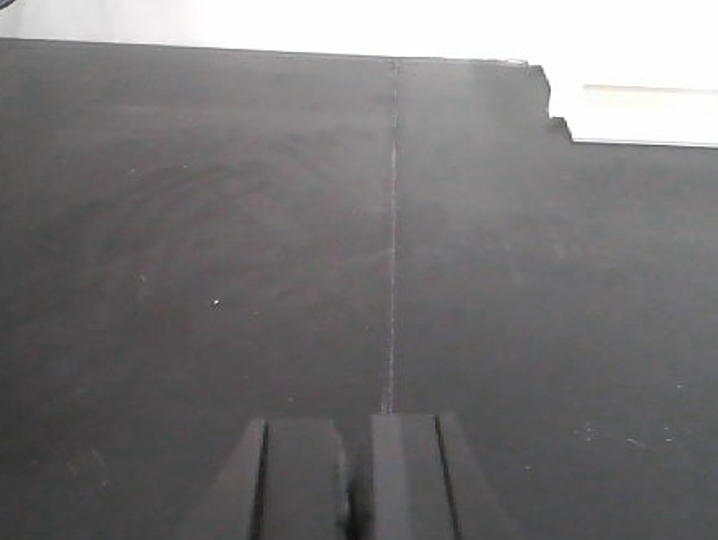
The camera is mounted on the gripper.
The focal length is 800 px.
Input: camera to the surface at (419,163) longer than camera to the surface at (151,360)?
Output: Yes
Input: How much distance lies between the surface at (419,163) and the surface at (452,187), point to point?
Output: They're about 0.043 m apart.
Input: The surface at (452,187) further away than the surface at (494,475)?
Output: Yes
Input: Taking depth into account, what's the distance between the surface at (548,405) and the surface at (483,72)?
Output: I get 0.466 m.
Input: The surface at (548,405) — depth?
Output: Roughly 0.354 m from the viewpoint.
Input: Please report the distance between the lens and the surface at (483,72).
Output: Its depth is about 0.749 m.
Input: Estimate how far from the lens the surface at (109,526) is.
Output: 0.289 m from the camera.
